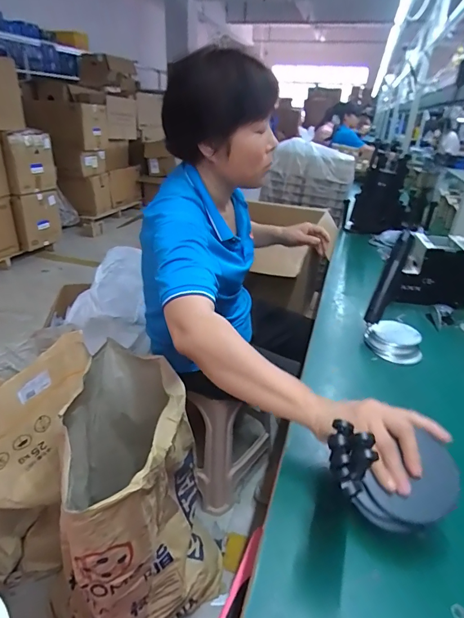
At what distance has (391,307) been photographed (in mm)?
937

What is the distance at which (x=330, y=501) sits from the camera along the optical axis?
450 mm

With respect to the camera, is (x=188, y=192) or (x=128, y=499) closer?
(x=128, y=499)

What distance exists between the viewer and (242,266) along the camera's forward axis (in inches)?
34.88

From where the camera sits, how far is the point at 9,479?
2.666ft

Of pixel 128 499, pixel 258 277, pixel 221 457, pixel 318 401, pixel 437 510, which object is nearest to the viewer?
pixel 437 510

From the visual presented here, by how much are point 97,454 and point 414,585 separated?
0.742 metres

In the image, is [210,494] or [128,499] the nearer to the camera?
[128,499]

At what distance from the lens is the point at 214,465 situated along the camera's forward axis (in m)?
1.152

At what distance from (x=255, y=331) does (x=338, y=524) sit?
77.5cm

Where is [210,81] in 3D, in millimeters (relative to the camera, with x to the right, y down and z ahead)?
(-36, -390, 652)

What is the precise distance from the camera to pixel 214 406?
1.074 m

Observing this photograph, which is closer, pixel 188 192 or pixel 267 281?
pixel 188 192

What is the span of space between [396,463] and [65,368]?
0.712 meters

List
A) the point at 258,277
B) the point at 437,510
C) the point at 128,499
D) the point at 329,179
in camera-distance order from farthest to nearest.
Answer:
the point at 329,179 → the point at 258,277 → the point at 128,499 → the point at 437,510

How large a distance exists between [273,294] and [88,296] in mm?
605

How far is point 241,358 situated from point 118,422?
54.8cm

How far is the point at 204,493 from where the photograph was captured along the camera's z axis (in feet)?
3.910

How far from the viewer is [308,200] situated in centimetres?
199.3

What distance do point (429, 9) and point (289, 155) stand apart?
1217 millimetres

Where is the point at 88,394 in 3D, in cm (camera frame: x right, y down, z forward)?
(-33.4, 19.9, 88.4)

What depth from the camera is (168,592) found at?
2.774ft

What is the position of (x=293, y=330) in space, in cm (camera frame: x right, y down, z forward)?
(21.1, 7.2, 130.0)
